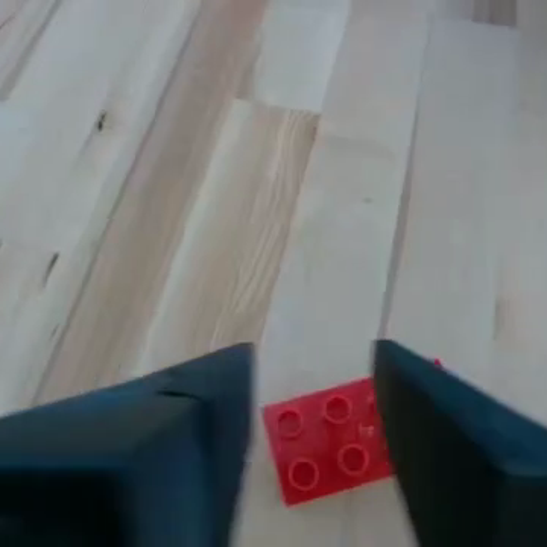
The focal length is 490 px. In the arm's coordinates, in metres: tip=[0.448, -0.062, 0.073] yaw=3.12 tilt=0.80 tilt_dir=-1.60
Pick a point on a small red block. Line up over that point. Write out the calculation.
Small red block: pixel (328, 441)
Where the gripper would land: (301, 411)
Offset right in the image ≈ 0.008 m
Offset up in the image ≈ -0.009 m
Image right, in the arm's axes = (cos(yaw), sin(yaw)) = (cos(3.12), sin(3.12)) = (-1.000, 0.022)
Image up, in the arm's axes = (-sin(yaw), cos(yaw)) = (-0.022, -1.000)
Move = offset right × image right + offset up × image up = 0.008 × (-1.000, 0.022) + (-0.009) × (-0.022, -1.000) = (-0.008, 0.009) m
New position = tip + move = (0.448, -0.062) + (-0.008, 0.009) = (0.440, -0.053) m
Length of the move = √((-0.008)² + 0.009²) = 0.012 m
Lined up to begin with (within 0.02 m)? 0.012 < 0.02, so yes
